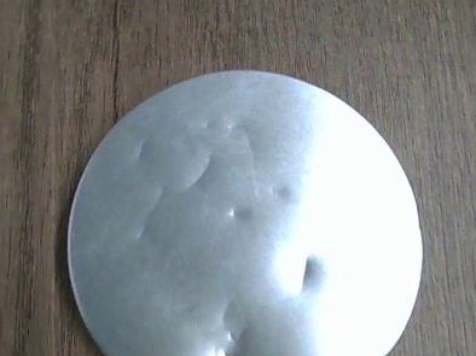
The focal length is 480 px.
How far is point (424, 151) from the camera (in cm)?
12.6
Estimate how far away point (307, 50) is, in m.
0.128
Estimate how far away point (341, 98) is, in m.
0.126
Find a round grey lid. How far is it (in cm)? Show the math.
Pixel: (245, 235)
Edges: (87, 326), (402, 169)
Apparent span = √((402 − 87)² + (326 − 169)²) = 352 px
Real span ≈ 8.3 cm
Distance from the camera = focal length × real span ÷ apparent span = 480 × 8.3 ÷ 352 = 11.3 cm
